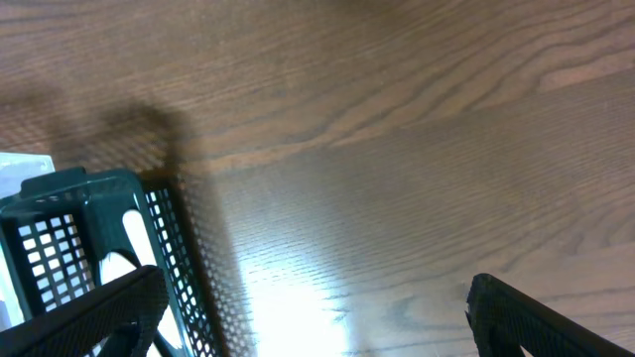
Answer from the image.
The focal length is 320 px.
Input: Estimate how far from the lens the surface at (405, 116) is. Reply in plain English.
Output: Approximately 33.6 centimetres.
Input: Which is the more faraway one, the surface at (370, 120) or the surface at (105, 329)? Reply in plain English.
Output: The surface at (370, 120), by depth.
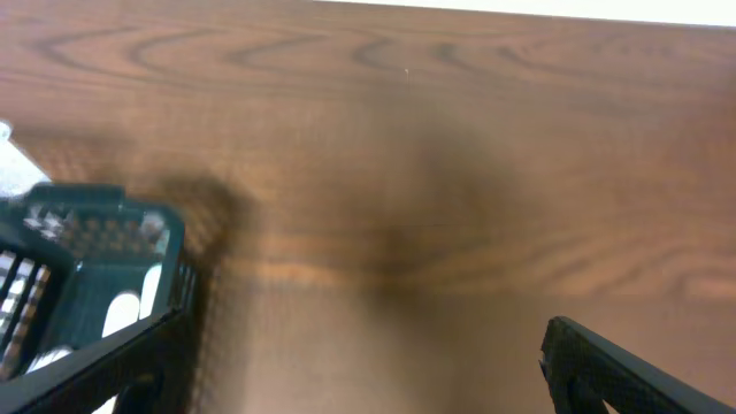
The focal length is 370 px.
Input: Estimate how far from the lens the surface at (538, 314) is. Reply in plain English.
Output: Approximately 29.6 centimetres.
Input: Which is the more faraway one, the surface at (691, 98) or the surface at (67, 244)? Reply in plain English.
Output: The surface at (691, 98), by depth.
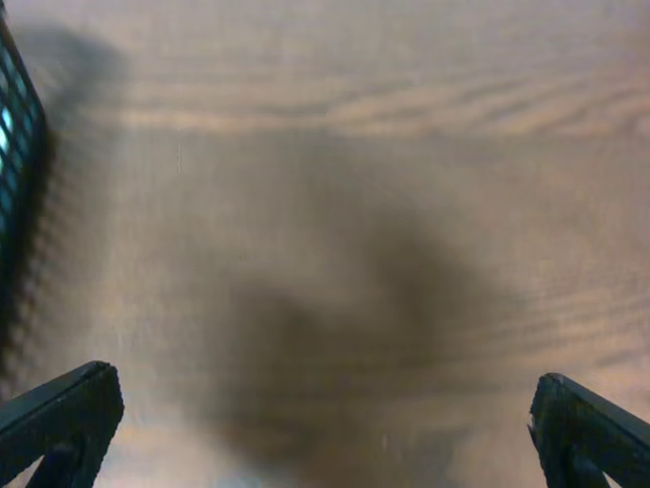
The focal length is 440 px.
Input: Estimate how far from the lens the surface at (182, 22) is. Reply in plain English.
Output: Approximately 32.1 centimetres.
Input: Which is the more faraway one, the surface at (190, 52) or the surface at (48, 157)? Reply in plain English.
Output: The surface at (190, 52), by depth.
